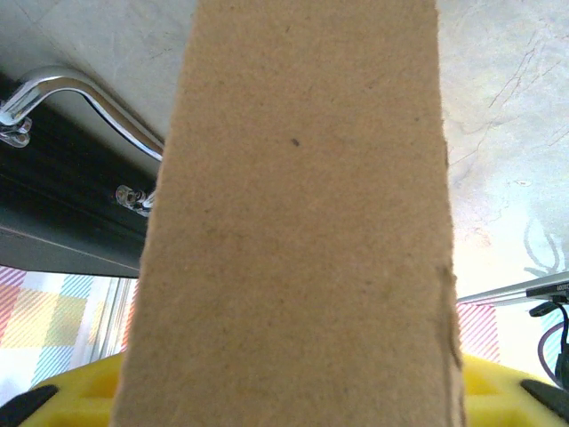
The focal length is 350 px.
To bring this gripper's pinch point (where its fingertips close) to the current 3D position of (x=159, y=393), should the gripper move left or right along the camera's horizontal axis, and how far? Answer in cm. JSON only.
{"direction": "left", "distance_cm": 1.9}

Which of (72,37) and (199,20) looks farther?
(72,37)

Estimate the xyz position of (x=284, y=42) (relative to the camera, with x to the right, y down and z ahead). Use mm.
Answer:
(1, -33, 67)

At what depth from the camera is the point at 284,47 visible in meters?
0.067

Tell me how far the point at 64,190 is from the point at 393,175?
0.180 m

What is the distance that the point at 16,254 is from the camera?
26.7 centimetres

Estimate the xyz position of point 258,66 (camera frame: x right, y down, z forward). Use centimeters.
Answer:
(-0.4, -2.8, 6.6)

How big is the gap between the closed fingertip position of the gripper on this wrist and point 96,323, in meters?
0.756

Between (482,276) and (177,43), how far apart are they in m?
0.471

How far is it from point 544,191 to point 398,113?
208 mm

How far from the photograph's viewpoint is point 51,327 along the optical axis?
0.590 meters

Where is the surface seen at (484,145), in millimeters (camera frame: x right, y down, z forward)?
(103, -35, 174)

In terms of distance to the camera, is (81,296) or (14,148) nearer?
(14,148)

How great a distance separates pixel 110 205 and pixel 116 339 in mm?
641

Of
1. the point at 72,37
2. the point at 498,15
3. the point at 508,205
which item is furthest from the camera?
the point at 508,205

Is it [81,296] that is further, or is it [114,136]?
[81,296]

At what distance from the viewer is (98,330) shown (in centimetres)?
72.6

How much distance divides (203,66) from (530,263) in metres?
0.429

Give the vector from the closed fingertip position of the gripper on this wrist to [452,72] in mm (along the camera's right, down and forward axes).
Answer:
(64, -89, 39)

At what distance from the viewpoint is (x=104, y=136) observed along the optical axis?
0.670 feet

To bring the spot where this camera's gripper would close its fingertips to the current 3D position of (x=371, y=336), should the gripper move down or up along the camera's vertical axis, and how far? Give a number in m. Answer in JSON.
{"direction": "up", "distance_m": 0.017}

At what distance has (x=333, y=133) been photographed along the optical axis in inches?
2.42

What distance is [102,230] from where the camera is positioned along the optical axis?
20.8 centimetres

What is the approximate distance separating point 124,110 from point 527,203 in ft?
0.836

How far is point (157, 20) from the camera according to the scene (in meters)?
0.123

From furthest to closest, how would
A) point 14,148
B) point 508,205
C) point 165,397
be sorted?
point 508,205, point 14,148, point 165,397

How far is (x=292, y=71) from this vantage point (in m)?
0.065
